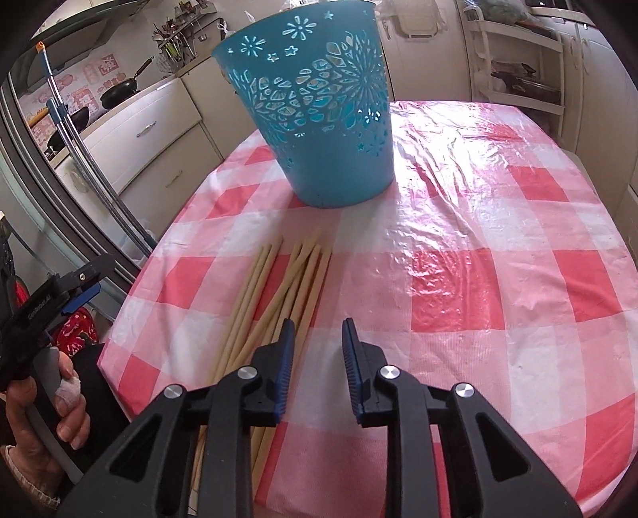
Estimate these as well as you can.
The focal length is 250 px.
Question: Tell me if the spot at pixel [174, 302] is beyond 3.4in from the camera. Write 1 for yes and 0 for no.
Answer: 1

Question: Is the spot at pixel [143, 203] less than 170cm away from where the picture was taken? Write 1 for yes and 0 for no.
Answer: 1

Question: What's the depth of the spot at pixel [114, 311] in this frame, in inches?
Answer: 15.4in

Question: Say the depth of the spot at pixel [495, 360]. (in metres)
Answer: 0.092m

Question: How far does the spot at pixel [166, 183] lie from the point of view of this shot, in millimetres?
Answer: 1068mm

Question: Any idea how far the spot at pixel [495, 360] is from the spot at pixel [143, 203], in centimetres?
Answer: 131.8cm

